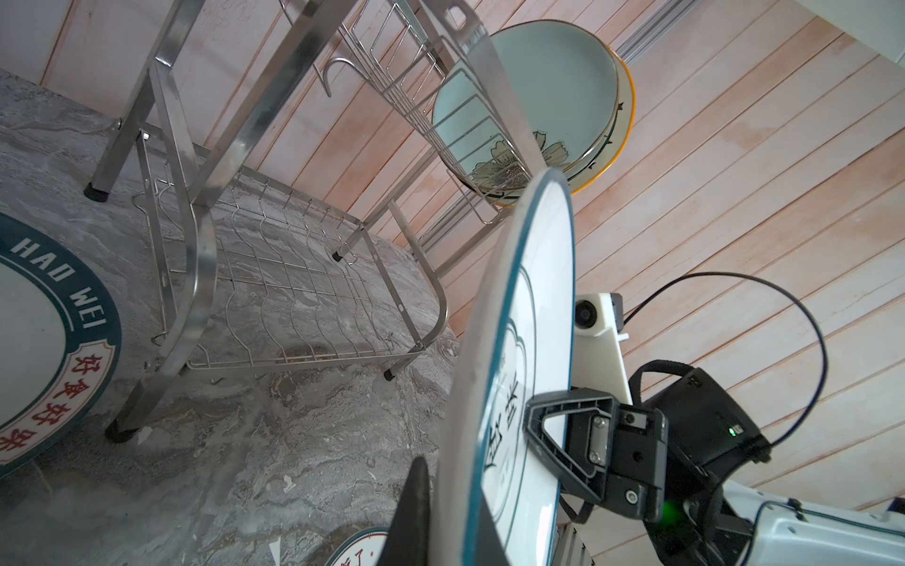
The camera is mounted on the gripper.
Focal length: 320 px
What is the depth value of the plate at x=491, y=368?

7.0 centimetres

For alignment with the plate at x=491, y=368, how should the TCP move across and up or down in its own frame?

1.0 centimetres to the right; 4.2 centimetres up

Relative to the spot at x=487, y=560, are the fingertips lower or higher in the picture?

higher

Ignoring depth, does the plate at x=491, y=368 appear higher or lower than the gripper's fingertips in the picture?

higher

